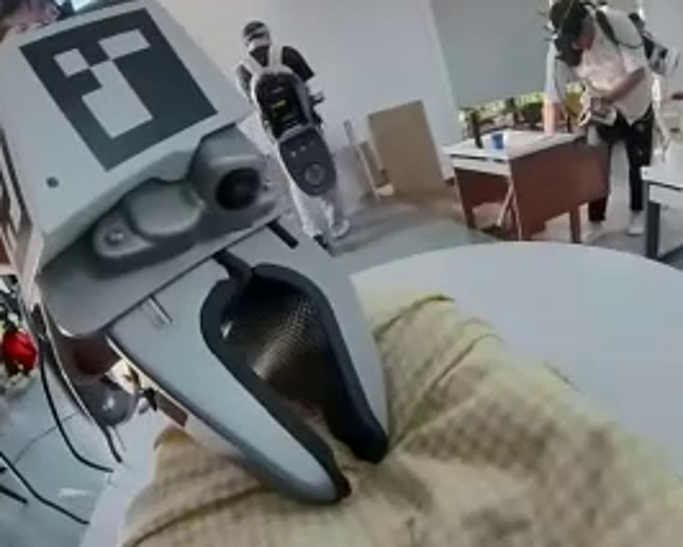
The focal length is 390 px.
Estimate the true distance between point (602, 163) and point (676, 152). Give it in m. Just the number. 0.985
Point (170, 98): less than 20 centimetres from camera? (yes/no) yes
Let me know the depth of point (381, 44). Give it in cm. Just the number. 382.1
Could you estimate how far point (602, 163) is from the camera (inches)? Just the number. 69.0
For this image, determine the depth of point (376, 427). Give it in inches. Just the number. 6.0
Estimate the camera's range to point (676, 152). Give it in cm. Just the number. 87.2
